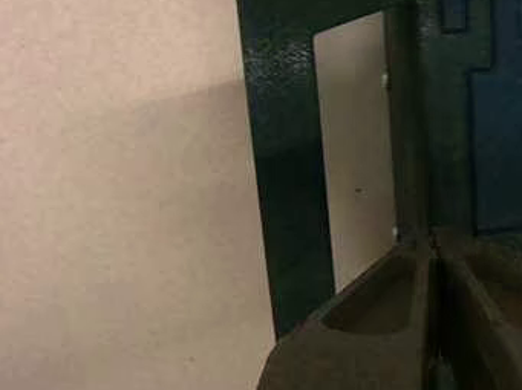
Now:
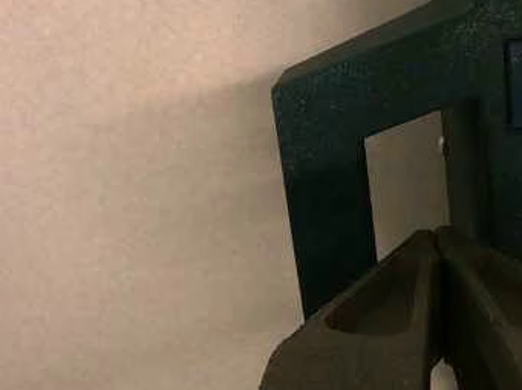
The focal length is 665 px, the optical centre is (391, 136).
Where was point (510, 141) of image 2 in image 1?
[441, 41]
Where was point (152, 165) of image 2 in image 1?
[115, 101]
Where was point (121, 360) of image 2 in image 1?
[78, 292]
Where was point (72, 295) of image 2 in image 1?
[32, 227]
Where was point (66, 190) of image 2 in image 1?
[31, 123]
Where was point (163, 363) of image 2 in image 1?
[119, 295]
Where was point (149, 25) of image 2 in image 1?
out of view
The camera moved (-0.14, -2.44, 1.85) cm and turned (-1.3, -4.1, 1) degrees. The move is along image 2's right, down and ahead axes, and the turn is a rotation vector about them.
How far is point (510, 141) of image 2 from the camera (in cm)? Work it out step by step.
Same point in image 1: (441, 41)
Lens distortion: small
With the camera's turn undone = (441, 41) rotated by (1.3, 4.1, -1) degrees = (488, 23)
Shift in y = 23 - 141 = -118 px
Pixels from centre = 23 - 136 = -113 px
Depth = (focal length × move down - pixels from centre × move ahead) / shift = (665 × (-2.44) - (-113) × 1.85) / (-118) = (-1622.6 - (-209.05)) / (-118) = -1413.55 / (-118) = 12.0 cm
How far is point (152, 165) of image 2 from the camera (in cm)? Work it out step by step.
Same point in image 1: (115, 101)
Lens distortion: small
With the camera's turn undone = (115, 101) rotated by (1.3, 4.1, -1) degrees = (168, 91)
Shift in y = 91 - 165 = -74 px
Pixels from centre = 91 - 136 = -45 px
Depth = (focal length × move down - pixels from centre × move ahead) / shift = (665 × (-2.44) - (-45) × 1.85) / (-74) = (-1622.6 - (-83.25)) / (-74) = -1539.35 / (-74) = 20.8 cm
